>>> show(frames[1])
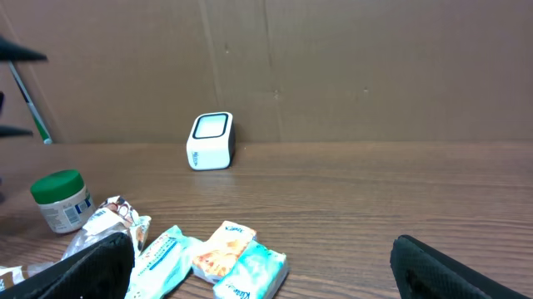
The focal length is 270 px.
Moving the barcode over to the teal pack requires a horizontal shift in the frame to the right.
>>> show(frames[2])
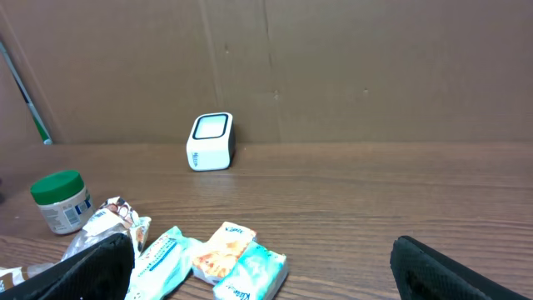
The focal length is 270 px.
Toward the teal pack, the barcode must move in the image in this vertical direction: down.
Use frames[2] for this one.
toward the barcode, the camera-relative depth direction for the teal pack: farther
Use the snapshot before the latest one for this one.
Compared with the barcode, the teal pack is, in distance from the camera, closer.
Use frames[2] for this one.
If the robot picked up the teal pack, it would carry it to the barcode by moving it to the left in the frame.
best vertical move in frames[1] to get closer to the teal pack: down
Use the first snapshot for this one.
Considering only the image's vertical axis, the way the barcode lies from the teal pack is up.
